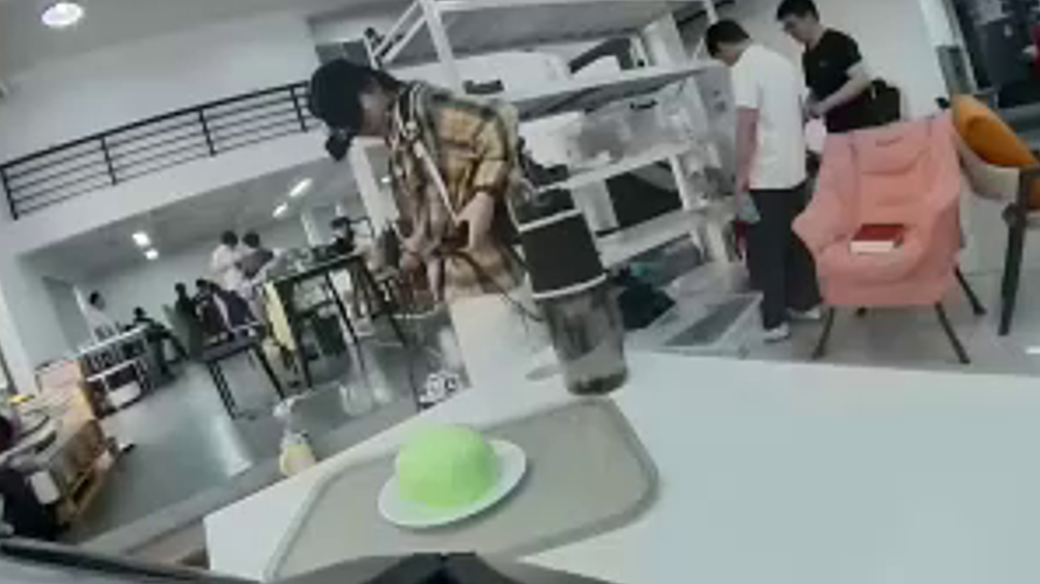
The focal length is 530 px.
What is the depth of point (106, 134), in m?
6.135
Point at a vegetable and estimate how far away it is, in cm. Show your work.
Pixel: (449, 463)
Endpoints: (397, 466), (495, 466)
Size in pixels = 495 - 397 = 98 px
True size: about 9.2 cm
Depth = focal length * true size / size in pixels = 530 * 9.2 / 98 = 49.8 cm
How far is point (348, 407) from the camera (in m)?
2.923
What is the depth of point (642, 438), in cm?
49.3
